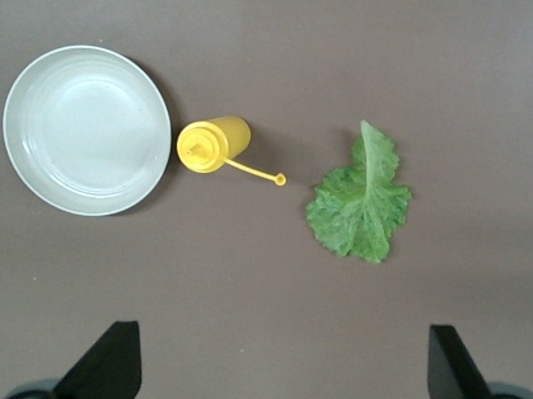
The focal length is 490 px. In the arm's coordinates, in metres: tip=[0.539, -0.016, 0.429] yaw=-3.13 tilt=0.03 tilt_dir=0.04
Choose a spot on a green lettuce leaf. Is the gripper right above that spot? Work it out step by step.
Green lettuce leaf: at (359, 206)
Spot straight below the gripper: (320, 165)
Offset right in the image ≈ 0.045 m
Offset up in the image ≈ -0.046 m
Image right, in the arm's axes = (cos(yaw), sin(yaw)) = (cos(-3.13), sin(-3.13)) = (-1.000, -0.012)
Image up, in the arm's axes = (-sin(yaw), cos(yaw)) = (0.012, -1.000)
Move = offset right × image right + offset up × image up = 0.045 × (-1.000, -0.012) + (-0.046) × (0.012, -1.000) = (-0.046, 0.045) m
New position = tip + move = (0.539, -0.016) + (-0.046, 0.045) = (0.493, 0.029) m
Distance to move = √((-0.046)² + 0.045²) = 0.064 m
Lined up (within 0.02 m)? 0.064 ≥ 0.02, so no
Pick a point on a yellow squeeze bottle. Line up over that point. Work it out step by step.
Yellow squeeze bottle: at (209, 145)
Spot straight below the gripper: (320, 165)
Offset right in the image ≈ -0.096 m
Offset up in the image ≈ 0.039 m
Image right, in the arm's axes = (cos(yaw), sin(yaw)) = (cos(-3.13), sin(-3.13)) = (-1.000, -0.012)
Image up, in the arm's axes = (-sin(yaw), cos(yaw)) = (0.012, -1.000)
Move = offset right × image right + offset up × image up = -0.096 × (-1.000, -0.012) + 0.039 × (0.012, -1.000) = (0.096, -0.038) m
New position = tip + move = (0.539, -0.016) + (0.096, -0.038) = (0.635, -0.054) m
Distance to move = √(0.096² + (-0.038)²) = 0.103 m
Lined up before moving (within 0.02 m)? 0.103 ≥ 0.02, so no
